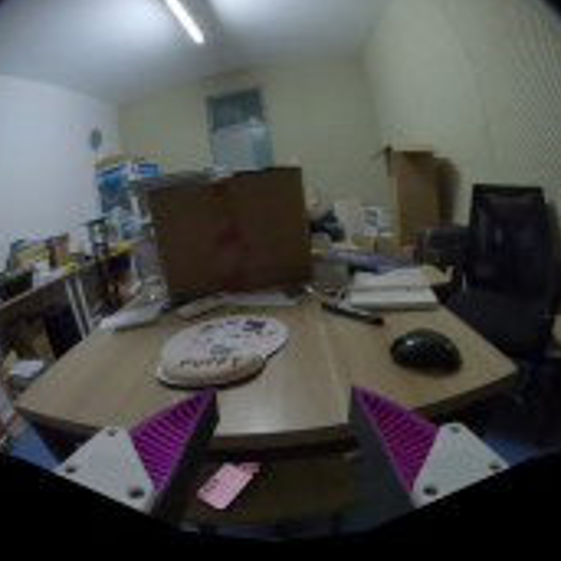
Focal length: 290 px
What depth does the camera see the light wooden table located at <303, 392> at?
0.337 m

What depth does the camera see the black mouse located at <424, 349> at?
0.333 m

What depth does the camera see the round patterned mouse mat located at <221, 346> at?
0.481 m

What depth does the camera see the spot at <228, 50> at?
2.882 m

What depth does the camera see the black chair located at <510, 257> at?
1.060 m

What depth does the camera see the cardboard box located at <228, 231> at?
0.741 m

